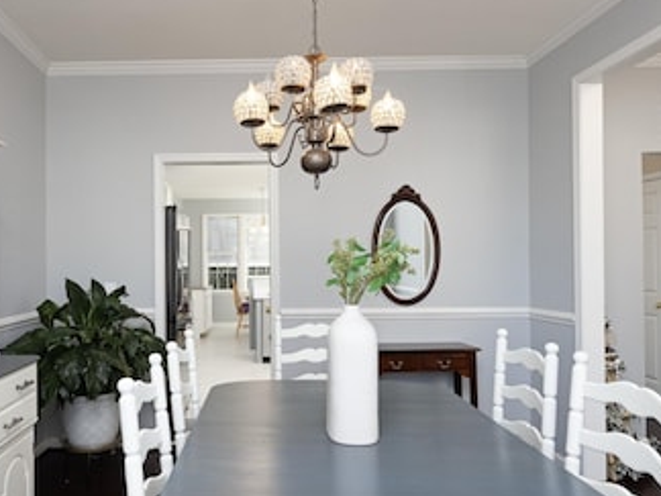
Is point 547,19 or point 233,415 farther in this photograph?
point 547,19

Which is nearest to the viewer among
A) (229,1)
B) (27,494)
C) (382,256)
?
(382,256)

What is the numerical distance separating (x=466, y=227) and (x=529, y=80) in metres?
1.17

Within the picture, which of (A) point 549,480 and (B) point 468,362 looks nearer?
(A) point 549,480

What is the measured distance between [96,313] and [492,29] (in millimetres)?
3095

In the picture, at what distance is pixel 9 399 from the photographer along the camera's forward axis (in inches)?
82.2

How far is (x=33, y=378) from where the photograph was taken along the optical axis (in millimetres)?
2353

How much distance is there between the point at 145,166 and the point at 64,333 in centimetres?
147

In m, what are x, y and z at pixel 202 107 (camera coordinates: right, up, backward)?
(-0.95, 1.03, -4.15)

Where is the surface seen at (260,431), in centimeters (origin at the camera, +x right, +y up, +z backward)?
(-23, -58, -181)

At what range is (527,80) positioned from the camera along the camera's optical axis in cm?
457

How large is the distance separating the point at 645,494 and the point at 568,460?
7.68 ft

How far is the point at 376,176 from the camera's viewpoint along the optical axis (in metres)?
4.37

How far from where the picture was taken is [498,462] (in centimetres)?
162

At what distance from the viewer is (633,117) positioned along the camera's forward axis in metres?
4.59

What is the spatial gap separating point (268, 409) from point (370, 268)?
696 mm

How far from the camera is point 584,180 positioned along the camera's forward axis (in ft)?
12.8

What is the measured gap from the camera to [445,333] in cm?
443

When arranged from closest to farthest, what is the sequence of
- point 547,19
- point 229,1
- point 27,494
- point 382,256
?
1. point 382,256
2. point 27,494
3. point 229,1
4. point 547,19

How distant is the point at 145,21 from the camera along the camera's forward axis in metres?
3.37

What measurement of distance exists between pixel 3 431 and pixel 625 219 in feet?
13.9

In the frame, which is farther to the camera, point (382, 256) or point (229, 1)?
point (229, 1)

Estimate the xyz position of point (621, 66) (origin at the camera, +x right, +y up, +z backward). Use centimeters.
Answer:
(161, 103, -365)
